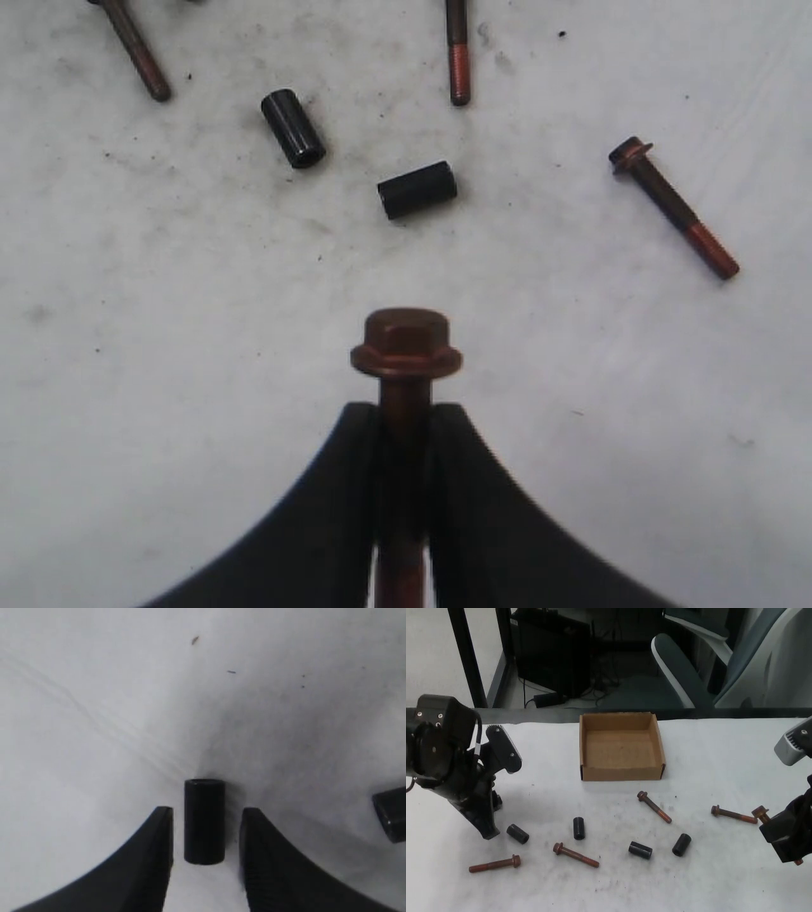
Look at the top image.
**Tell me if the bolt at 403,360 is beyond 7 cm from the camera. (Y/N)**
Y

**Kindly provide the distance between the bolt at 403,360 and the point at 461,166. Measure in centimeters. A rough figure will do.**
20 cm

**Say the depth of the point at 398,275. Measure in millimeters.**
288 mm

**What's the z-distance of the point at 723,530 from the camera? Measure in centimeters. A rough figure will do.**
26 cm

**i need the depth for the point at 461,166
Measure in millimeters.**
295 mm

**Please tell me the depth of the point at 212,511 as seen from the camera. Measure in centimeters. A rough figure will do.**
27 cm

